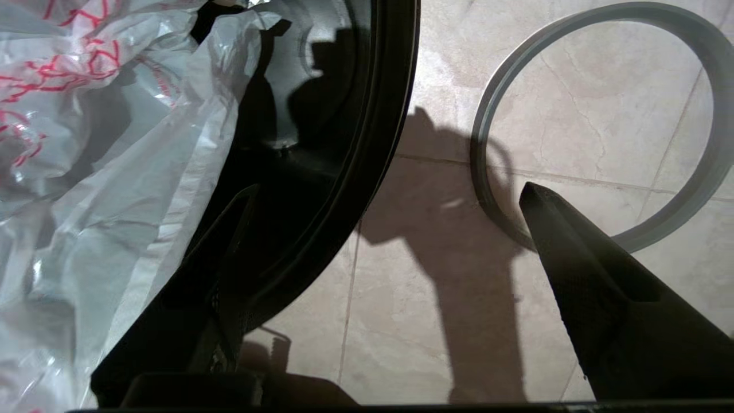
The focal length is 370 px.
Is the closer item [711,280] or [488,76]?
[488,76]

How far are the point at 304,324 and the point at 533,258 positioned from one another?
28.9 cm

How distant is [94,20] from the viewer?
20.5 centimetres

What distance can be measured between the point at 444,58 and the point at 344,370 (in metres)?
0.399

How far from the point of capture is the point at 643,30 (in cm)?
33.4

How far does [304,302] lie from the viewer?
0.463m

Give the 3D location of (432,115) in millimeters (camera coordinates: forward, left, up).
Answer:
(366, -64, 93)

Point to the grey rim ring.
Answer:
(480,143)

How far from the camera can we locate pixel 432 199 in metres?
0.400

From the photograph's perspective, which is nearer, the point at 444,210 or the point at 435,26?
the point at 435,26

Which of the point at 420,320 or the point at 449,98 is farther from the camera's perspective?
the point at 420,320

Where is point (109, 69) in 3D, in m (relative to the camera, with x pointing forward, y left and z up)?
(0.213, 0.151, 0.081)

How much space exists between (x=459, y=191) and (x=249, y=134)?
0.225 meters

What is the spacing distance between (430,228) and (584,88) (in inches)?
8.09

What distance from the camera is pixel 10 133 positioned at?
17.8cm

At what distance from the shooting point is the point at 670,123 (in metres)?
0.363

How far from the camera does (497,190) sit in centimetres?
39.4

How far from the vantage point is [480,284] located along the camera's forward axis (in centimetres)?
43.7
